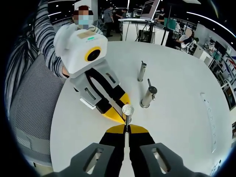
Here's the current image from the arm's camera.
- Range to the point at column 135, row 101?
A. 34 centimeters
B. 20 centimeters
- B.
- what is distance between the point at column 104, row 69 and the point at column 166, row 99
A. 19 centimeters
B. 27 centimeters
- A.
- Which sits in front relative to the camera, the point at column 104, row 69 or the point at column 89, row 54?
A. the point at column 104, row 69
B. the point at column 89, row 54
- B.
- Given 270 centimeters, is the point at column 125, row 34 nearer the camera than that?
A. No
B. Yes
- B.
